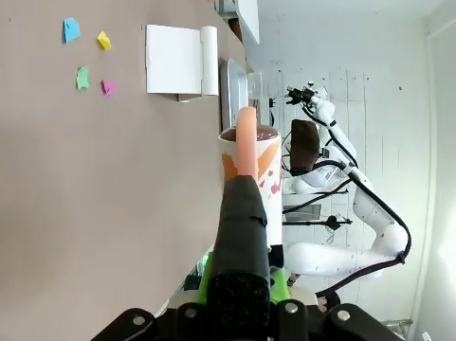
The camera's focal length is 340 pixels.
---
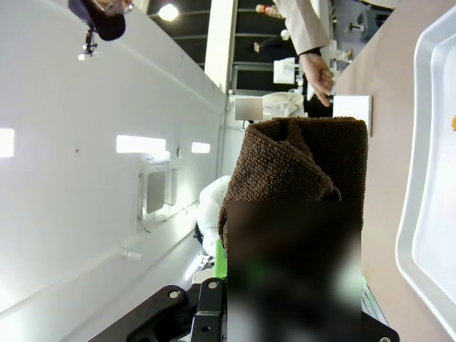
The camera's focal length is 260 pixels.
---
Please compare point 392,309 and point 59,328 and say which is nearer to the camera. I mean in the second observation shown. point 392,309
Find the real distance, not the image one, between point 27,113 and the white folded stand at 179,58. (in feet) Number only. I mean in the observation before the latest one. 0.9
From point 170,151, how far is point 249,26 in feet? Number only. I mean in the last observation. 11.9
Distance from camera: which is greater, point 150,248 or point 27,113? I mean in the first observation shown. point 150,248
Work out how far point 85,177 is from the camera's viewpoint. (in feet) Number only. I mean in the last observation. 6.9
